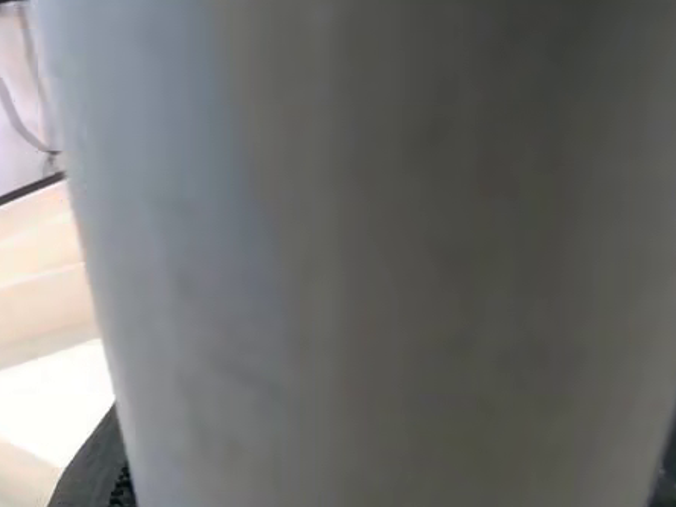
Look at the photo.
The camera is separated from the spot at (169, 174) by 47 millimetres.
The distance between the lens and the leg seen at (372, 274) is 48 millimetres.
From the lens, the spot at (576, 474) is about 57 millimetres away.
From the viewpoint of this photo, the spot at (206, 454) is 57 millimetres away.
From the viewpoint of this photo, the spot at (363, 210) is 46 millimetres away.
From where the picture was taken, the spot at (390, 331) is about 49 millimetres away.
The straight-line distance between the spot at (363, 210) and the leg seen at (372, 274) is 5 millimetres.
The camera is separated from the spot at (265, 168) by 45 millimetres.
